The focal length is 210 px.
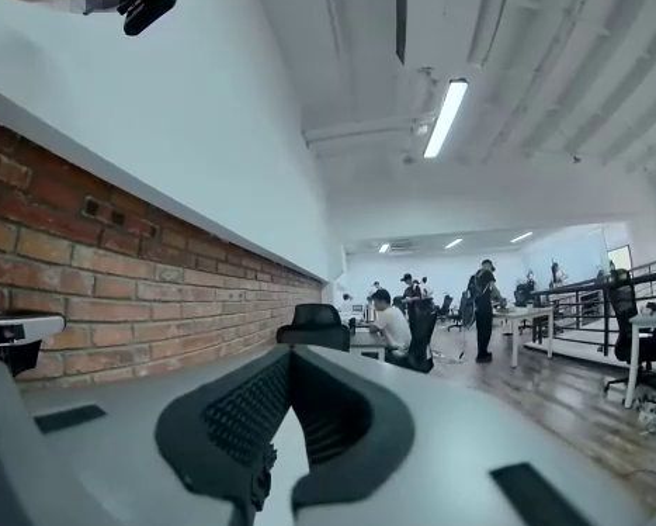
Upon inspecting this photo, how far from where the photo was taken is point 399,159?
2642mm

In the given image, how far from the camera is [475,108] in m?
1.901

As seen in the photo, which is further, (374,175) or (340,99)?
(374,175)

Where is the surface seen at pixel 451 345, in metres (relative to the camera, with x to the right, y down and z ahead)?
(2.572, 1.729, 4.141)

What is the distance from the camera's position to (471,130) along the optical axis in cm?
226.0

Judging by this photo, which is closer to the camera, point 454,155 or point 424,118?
point 424,118

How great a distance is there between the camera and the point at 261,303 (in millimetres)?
1206

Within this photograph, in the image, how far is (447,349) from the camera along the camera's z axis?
386.7 cm

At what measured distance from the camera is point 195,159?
1.552ft

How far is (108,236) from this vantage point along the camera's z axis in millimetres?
343

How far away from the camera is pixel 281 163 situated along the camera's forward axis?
120.9 centimetres

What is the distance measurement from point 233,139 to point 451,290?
4.894 metres

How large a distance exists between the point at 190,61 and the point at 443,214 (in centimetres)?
343.0

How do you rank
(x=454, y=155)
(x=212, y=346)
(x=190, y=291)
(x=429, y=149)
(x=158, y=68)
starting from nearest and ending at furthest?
(x=158, y=68)
(x=190, y=291)
(x=212, y=346)
(x=429, y=149)
(x=454, y=155)

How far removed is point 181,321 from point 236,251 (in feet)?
1.409

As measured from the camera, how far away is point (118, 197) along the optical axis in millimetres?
357

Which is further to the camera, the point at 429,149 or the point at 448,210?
the point at 448,210

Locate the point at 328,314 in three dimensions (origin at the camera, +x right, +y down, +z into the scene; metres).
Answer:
(0.003, 0.348, 1.447)

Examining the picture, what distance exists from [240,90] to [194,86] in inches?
13.31

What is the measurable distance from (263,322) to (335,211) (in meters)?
2.482

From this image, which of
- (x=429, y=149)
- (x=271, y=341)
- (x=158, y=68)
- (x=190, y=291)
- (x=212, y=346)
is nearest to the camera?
(x=158, y=68)

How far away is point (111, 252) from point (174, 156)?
283mm

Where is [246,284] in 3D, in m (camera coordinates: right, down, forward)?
(-0.410, 0.117, 1.034)
